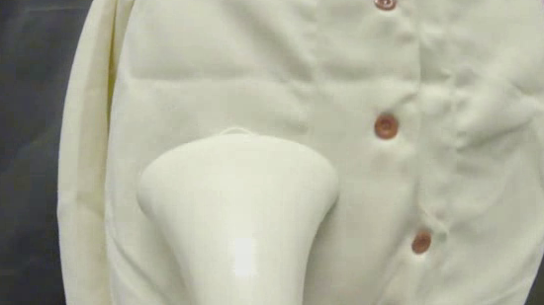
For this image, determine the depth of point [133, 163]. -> 181 millimetres
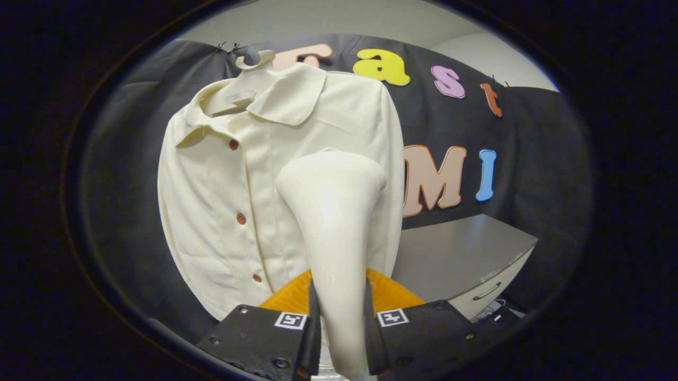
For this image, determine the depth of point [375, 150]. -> 189 millimetres
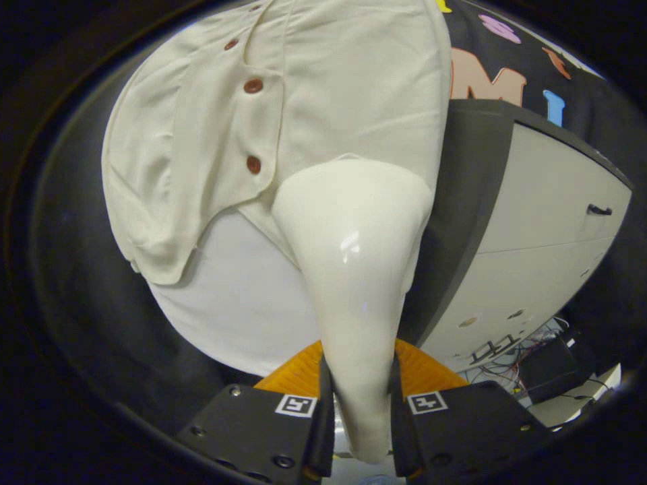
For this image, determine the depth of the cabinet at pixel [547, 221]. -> 133 millimetres
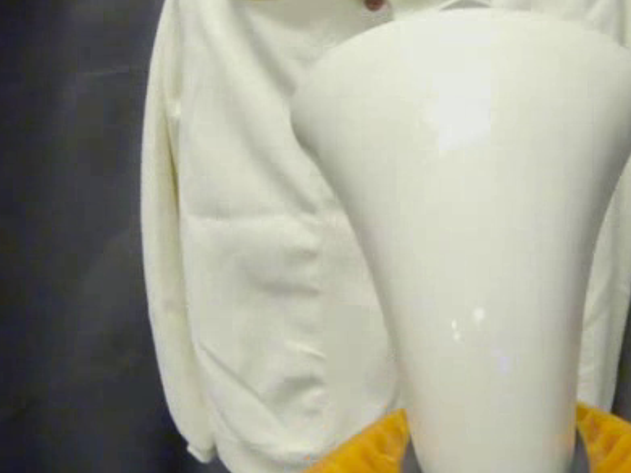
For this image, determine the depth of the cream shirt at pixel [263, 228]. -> 394 millimetres
